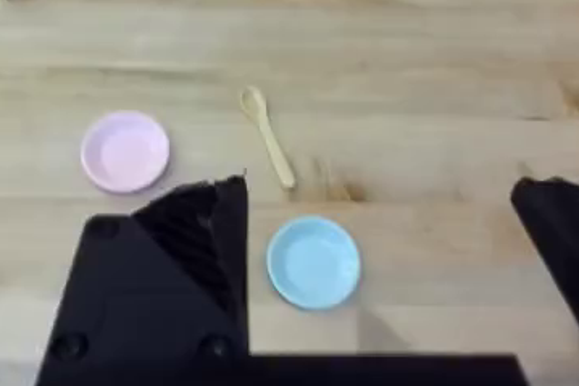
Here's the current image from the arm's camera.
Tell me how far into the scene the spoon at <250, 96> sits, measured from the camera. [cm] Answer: 57.6 cm
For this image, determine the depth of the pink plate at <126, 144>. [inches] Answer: 21.4 in
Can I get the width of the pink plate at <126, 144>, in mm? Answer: 78 mm
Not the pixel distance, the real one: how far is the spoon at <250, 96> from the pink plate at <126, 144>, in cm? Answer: 12.9 cm
